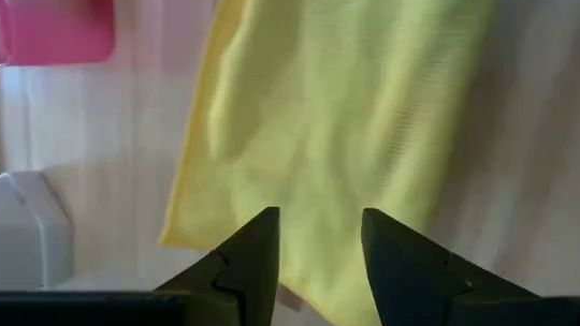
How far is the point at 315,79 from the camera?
0.177 meters

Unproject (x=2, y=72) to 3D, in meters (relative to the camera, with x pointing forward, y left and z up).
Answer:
(0.343, 0.282, 0.089)

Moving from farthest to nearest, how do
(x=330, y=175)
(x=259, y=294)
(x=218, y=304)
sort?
(x=330, y=175), (x=259, y=294), (x=218, y=304)

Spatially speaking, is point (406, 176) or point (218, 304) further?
point (406, 176)

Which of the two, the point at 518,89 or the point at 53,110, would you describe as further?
the point at 53,110

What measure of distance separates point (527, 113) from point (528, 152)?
1.6 cm

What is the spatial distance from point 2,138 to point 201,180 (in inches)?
11.45

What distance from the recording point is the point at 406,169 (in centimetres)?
15.6

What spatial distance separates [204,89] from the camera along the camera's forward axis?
208mm

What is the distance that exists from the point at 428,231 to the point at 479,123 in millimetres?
54

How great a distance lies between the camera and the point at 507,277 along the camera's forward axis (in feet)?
0.495

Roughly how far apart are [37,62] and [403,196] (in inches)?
9.35

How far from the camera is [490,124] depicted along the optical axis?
0.144m

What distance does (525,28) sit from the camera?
0.132 meters

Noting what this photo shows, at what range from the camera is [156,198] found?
10.29 inches

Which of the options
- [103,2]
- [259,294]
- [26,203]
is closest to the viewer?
[259,294]

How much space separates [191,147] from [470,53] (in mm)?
160

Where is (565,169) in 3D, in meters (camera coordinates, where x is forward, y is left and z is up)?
(0.133, -0.108, -0.003)

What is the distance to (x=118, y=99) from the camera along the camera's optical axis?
0.262m

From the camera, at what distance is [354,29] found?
0.528 ft

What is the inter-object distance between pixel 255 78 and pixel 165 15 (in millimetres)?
84

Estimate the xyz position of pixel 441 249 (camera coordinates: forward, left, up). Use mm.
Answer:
(76, -34, -19)
